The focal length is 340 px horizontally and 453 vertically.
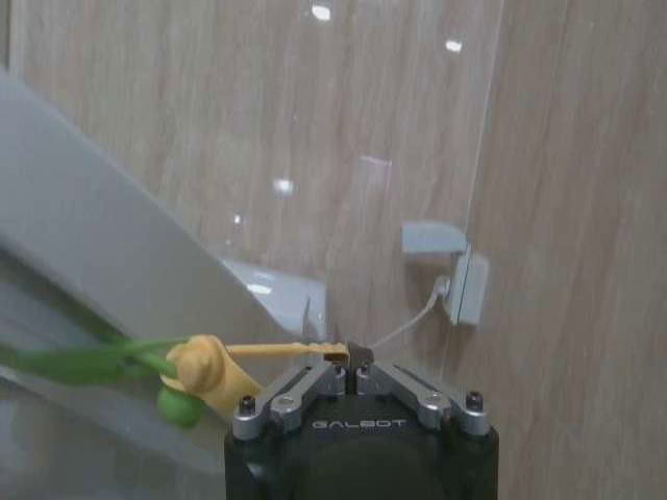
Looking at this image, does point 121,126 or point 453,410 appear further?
point 121,126

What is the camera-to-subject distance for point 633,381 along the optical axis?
250 mm

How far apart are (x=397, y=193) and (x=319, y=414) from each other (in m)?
0.555

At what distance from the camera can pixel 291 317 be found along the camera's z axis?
0.501 meters

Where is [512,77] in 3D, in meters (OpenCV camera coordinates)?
(0.294, -0.225, 0.562)

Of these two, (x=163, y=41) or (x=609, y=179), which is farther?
(x=163, y=41)

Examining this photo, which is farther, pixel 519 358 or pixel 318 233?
pixel 318 233

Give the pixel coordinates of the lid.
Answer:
(94, 228)

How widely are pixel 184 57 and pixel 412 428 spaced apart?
2.428 feet

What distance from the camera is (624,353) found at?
260mm

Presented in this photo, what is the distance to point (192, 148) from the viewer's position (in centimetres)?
67.0

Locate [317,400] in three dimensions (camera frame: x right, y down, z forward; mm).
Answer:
(-6, 35, 111)

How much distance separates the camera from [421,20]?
2.068ft

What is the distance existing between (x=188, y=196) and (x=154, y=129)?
0.404 ft

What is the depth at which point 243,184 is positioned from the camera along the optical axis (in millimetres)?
662

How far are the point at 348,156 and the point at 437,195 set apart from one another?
0.570 feet

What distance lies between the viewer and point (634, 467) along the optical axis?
23.7 cm

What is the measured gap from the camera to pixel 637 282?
0.260 metres
